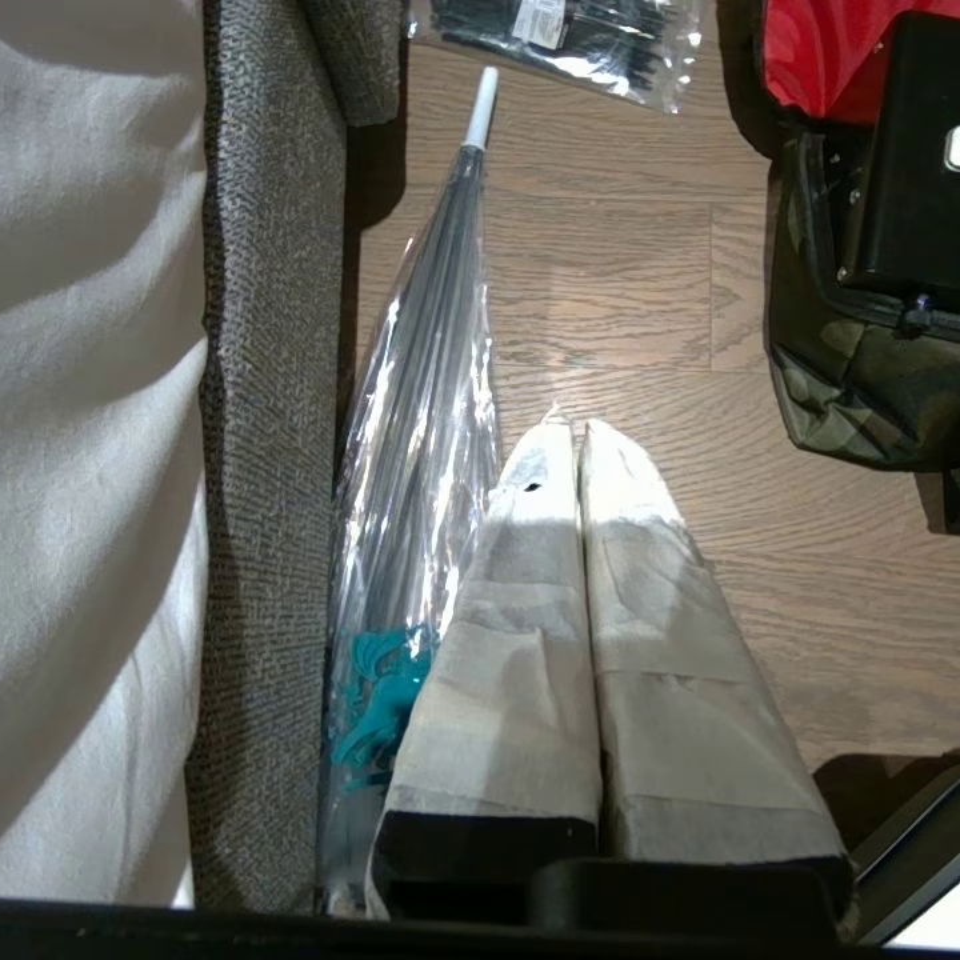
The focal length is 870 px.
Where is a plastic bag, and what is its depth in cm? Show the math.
Position in the image: (422, 464)
Endpoints: (322, 886), (482, 205)
Apparent span = √((482 - 322)² + (886 - 205)²) = 700 px
Actual span ≈ 48.5 cm
Distance = focal length · actual span / apparent span = 870 · 48.5 / 700 = 60.3 cm
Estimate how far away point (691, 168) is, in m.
0.658
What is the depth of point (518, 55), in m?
0.666
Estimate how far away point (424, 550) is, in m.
0.563
